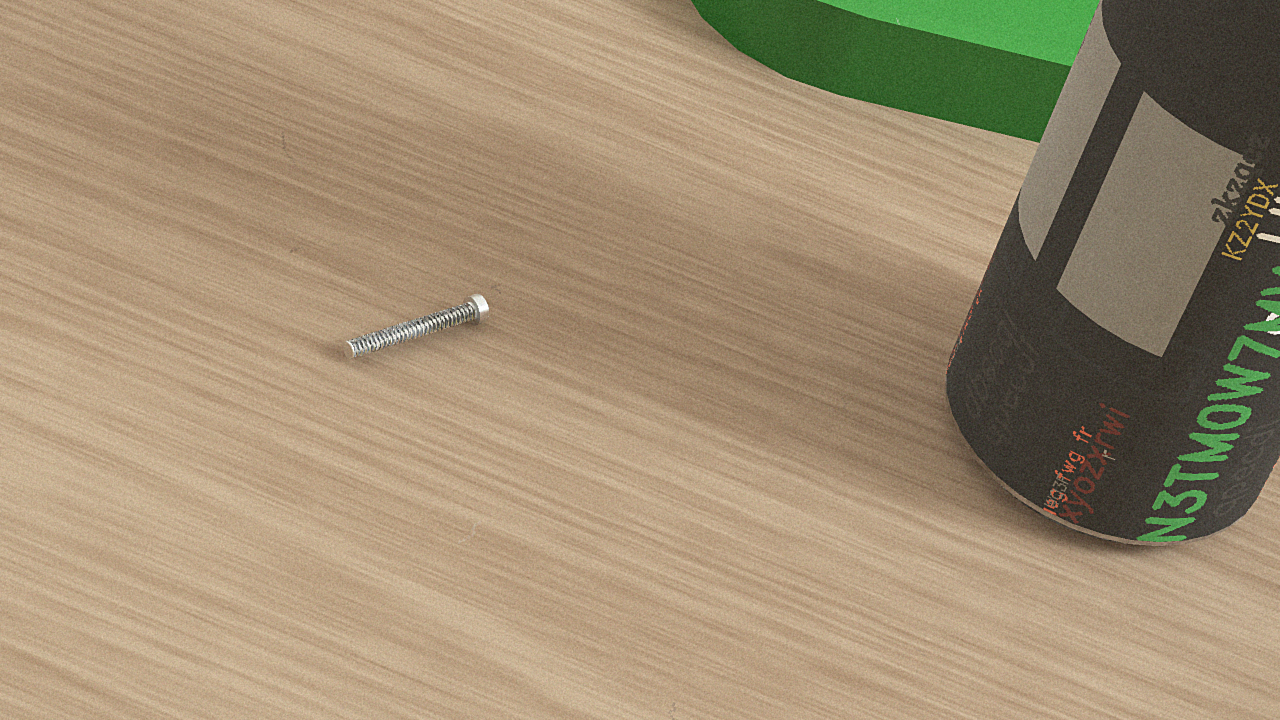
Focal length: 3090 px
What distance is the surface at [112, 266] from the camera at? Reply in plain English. 0.468 m from the camera.
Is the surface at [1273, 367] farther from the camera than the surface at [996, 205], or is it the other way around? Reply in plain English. The surface at [996, 205] is deeper.
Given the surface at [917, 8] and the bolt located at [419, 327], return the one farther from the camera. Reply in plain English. The surface at [917, 8] is more distant.
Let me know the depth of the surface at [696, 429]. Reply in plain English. The depth is 0.473 m.
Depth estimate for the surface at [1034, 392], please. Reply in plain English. Around 0.461 m.
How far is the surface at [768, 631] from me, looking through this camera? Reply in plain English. Somewhere near 0.446 m.
